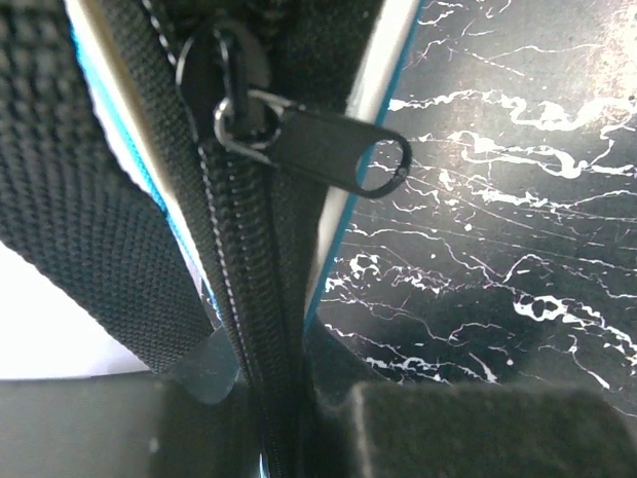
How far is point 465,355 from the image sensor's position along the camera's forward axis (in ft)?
1.546

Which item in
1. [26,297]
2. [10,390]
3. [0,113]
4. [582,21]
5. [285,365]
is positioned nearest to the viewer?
[10,390]

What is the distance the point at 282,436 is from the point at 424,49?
454 millimetres

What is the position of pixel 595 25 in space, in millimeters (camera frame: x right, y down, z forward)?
(218, -169, 370)

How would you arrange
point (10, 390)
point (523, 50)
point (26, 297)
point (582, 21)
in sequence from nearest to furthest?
1. point (10, 390)
2. point (582, 21)
3. point (523, 50)
4. point (26, 297)

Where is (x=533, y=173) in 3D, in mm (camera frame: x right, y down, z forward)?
(190, -58, 411)

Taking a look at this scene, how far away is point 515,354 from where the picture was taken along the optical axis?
44.0cm

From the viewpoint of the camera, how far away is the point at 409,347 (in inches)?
20.24

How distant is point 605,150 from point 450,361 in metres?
0.246

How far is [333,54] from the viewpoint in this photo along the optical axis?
2.61 inches

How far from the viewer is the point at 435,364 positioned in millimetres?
495

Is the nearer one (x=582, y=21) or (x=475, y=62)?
(x=582, y=21)

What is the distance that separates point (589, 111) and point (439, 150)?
0.130 metres

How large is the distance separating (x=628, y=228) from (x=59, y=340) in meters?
0.683

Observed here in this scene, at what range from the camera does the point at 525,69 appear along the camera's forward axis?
15.96 inches

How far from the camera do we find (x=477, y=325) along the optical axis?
0.460m

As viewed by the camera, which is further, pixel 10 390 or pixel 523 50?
pixel 523 50

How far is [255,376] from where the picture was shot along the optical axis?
0.252 feet

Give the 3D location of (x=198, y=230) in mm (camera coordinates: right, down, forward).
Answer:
(-19, -1, 69)

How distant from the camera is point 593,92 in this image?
0.376m

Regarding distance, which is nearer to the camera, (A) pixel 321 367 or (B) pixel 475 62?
(A) pixel 321 367

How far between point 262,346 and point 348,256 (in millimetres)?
474
